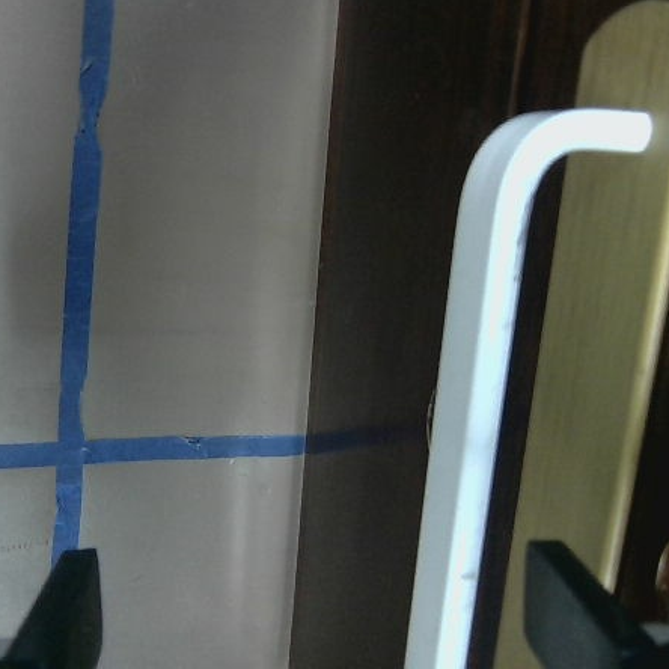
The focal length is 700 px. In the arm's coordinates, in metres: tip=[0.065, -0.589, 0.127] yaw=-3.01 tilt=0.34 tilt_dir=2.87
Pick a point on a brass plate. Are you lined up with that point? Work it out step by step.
Brass plate: at (618, 324)
Going straight down, the gripper lands at: (182, 378)
Error right in the picture ≈ 0.052 m
Error up in the picture ≈ 0.059 m
Picture right, in the arm's axes = (cos(yaw), sin(yaw)) = (cos(-3.01), sin(-3.01)) = (-0.991, -0.131)
Picture up, in the arm's axes = (-sin(yaw), cos(yaw)) = (0.131, -0.991)
Move = error right · picture right + error up · picture up = 0.052 · (-0.991, -0.131) + 0.059 · (0.131, -0.991) = (-0.044, -0.065) m
Target = tip + move = (0.065, -0.589) + (-0.044, -0.065) = (0.021, -0.654) m
Length of the move = √((-0.044)² + (-0.065)²) = 0.078 m
Lined up (within 0.02 m)? 0.078 ≥ 0.02, so no
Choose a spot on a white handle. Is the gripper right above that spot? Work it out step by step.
White handle: at (490, 400)
Going straight down, the gripper lands at: (182, 378)
Error right in the picture ≈ 0.029 m
Error up in the picture ≈ 0.044 m (measured in the arm's xy plane; from this camera angle, the point appears below the landing spot)
Picture right, in the arm's axes = (cos(yaw), sin(yaw)) = (cos(-3.01), sin(-3.01)) = (-0.991, -0.131)
Picture up, in the arm's axes = (-sin(yaw), cos(yaw)) = (0.131, -0.991)
Move = error right · picture right + error up · picture up = 0.029 · (-0.991, -0.131) + 0.044 · (0.131, -0.991) = (-0.023, -0.047) m
Target = tip + move = (0.065, -0.589) + (-0.023, -0.047) = (0.042, -0.636) m
Length of the move = √((-0.023)² + (-0.047)²) = 0.052 m
Lined up (within 0.02 m)? 0.052 ≥ 0.02, so no
